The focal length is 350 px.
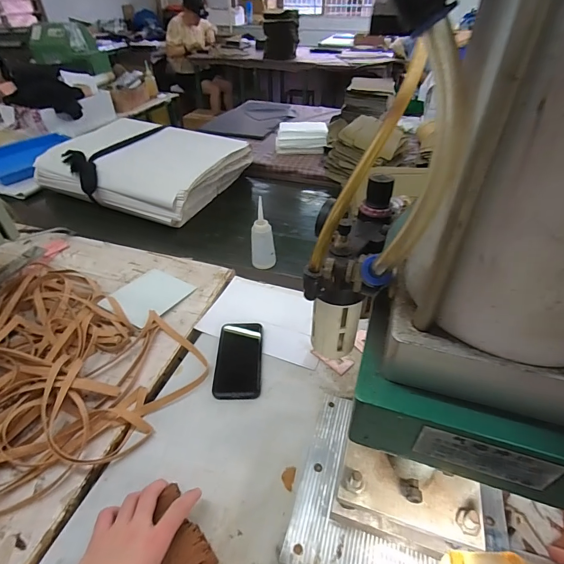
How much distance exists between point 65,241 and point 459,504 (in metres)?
0.90

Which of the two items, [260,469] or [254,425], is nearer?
[260,469]

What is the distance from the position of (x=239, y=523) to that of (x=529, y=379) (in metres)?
0.39

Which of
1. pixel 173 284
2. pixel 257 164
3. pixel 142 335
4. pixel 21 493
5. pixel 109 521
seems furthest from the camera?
pixel 257 164

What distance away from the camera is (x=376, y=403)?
181 mm

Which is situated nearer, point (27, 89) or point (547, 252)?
point (547, 252)

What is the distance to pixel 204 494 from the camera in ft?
1.44

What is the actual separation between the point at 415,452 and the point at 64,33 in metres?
2.18

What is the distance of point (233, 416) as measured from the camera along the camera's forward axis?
0.52 meters

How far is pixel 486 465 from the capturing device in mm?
182

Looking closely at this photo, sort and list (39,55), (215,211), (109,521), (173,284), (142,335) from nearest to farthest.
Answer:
(109,521), (142,335), (173,284), (215,211), (39,55)

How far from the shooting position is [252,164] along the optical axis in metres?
1.23

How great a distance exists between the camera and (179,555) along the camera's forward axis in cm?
36.0

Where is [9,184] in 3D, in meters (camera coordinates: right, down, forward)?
(-0.840, -0.301, 1.082)

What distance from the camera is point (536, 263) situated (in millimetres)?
132

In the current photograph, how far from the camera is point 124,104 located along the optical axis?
5.826 ft

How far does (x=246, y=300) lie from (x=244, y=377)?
0.590 ft

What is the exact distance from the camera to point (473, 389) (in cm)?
17.3

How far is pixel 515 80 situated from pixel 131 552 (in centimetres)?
44.3

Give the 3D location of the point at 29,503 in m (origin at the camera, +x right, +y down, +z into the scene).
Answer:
(-0.312, 0.274, 0.434)

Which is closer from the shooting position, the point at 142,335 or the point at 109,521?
the point at 109,521

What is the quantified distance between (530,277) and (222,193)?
106.5cm

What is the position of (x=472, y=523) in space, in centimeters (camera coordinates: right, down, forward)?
(15.7, 19.9, 29.0)
